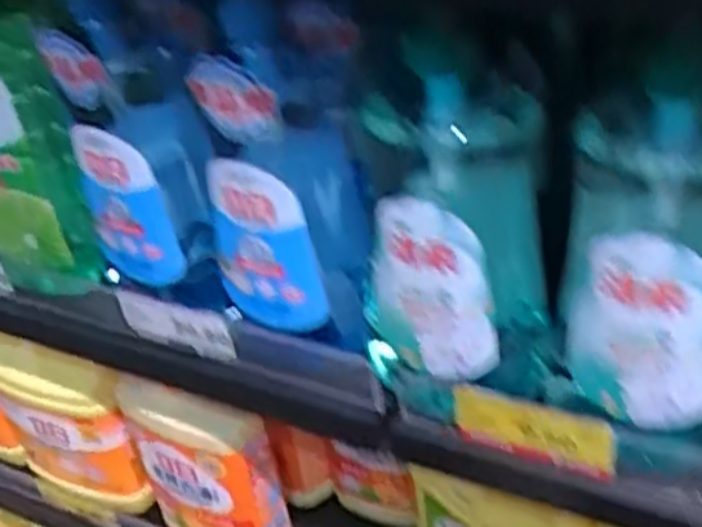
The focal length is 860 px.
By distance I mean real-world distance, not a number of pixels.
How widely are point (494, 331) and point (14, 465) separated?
23.55 inches

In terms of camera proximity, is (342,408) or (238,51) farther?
(342,408)

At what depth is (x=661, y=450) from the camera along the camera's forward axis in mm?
467

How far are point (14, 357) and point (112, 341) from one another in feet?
0.626

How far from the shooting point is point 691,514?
0.469m

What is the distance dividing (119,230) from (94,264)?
0.082 m

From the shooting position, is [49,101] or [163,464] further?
[163,464]

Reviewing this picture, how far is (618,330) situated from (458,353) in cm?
9.7

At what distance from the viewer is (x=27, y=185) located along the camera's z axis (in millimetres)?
622

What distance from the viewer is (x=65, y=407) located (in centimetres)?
76.6

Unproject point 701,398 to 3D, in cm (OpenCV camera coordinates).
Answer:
(18.5, 7.1, 44.9)

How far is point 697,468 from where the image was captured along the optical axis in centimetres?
46.5

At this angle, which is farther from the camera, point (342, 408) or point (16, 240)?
point (16, 240)

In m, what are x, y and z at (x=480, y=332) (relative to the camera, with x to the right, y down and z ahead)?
(0.075, 0.040, 0.496)

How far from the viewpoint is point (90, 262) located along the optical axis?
2.222 ft

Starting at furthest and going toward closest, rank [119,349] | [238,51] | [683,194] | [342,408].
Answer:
[119,349] > [342,408] > [238,51] > [683,194]

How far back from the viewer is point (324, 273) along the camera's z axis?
54.5cm

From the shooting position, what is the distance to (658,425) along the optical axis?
1.513 ft

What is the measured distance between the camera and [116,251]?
62.3 centimetres

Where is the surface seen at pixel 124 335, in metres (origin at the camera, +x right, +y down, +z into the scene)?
(-0.162, 0.051, 0.625)

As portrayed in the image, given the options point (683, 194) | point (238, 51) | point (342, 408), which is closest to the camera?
point (683, 194)

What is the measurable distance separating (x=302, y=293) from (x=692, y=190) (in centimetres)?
24.4

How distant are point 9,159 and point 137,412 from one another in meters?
0.230
